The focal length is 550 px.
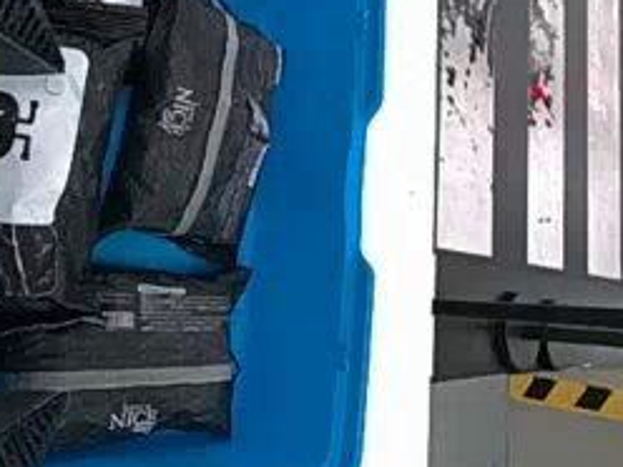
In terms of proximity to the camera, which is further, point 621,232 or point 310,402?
point 621,232

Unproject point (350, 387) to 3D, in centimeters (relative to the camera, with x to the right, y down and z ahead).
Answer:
(1.9, 7.8, 27.8)

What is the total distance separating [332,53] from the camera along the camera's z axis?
30.8cm

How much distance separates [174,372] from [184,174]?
0.091 m

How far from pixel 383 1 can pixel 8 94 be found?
0.207 meters

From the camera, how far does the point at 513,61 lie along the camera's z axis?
2392mm

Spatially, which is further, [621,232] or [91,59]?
[621,232]

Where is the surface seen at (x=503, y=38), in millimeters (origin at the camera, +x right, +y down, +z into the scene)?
(793, -814, 2335)

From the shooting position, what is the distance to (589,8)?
10.114 feet

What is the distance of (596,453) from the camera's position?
6.492ft

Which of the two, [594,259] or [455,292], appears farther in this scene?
[594,259]

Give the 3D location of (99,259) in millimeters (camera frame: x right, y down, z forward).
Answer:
(-99, 12, 247)

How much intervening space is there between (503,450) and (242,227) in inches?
85.97

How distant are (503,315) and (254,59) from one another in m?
1.422

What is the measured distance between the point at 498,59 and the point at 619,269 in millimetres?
1670

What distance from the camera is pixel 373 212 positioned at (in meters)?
0.416

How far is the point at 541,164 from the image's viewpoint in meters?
2.557

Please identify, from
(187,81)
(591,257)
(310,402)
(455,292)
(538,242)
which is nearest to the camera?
(187,81)

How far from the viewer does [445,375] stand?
190.9 centimetres

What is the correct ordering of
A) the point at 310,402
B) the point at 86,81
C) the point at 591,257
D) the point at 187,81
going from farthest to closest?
the point at 591,257 → the point at 310,402 → the point at 187,81 → the point at 86,81

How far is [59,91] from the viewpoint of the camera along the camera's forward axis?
0.620ft

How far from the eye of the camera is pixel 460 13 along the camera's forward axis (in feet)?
6.863

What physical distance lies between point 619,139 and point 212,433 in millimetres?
3651
